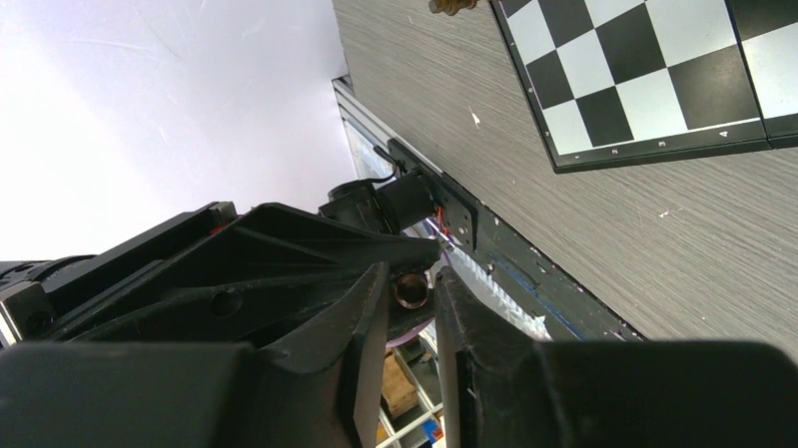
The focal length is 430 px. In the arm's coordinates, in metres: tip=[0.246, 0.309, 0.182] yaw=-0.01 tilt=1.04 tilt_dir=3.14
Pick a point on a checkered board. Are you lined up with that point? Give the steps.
Checkered board: pixel (680, 63)
Where the gripper would land if lowered vertically: (697, 123)
Offset right in the picture: about -0.020 m
Offset up in the picture: about 0.021 m
Picture right, in the arm's axes = (cos(yaw), sin(yaw)) = (cos(-0.01), sin(-0.01)) = (1.000, -0.010)
Picture up, in the arm's axes = (-sin(yaw), cos(yaw)) = (0.010, 1.000)
Move = offset right * picture right + offset up * picture up = -0.020 * (1.000, -0.010) + 0.021 * (0.010, 1.000) = (-0.020, 0.021) m
New position = tip + move = (0.246, 0.309) + (-0.020, 0.021) = (0.226, 0.330) m
Length of the move = sqrt((-0.020)^2 + 0.021^2) = 0.029 m
Lined up (within 0.02 m)? 0.029 >= 0.02, so no
